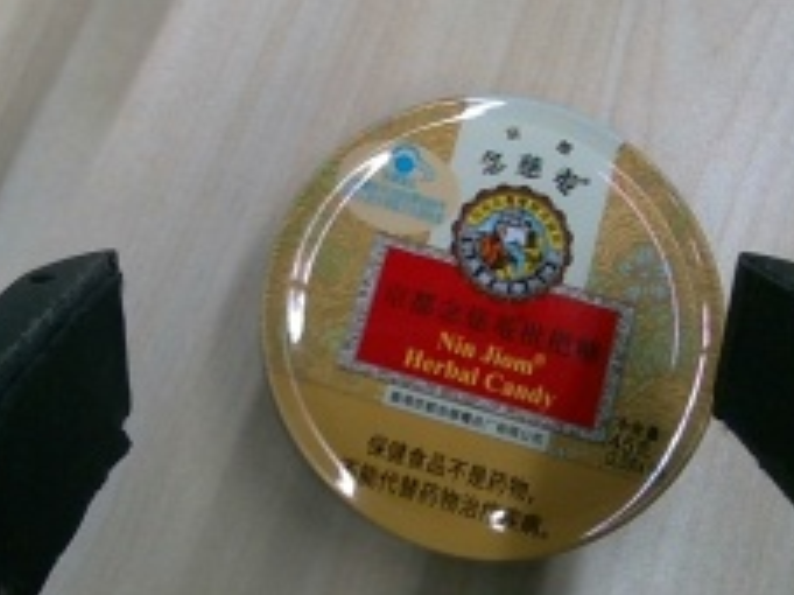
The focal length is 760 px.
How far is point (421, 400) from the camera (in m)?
0.11
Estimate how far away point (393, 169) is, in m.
0.12
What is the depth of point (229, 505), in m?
0.13
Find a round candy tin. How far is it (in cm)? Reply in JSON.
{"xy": [494, 295], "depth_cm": 11.5}
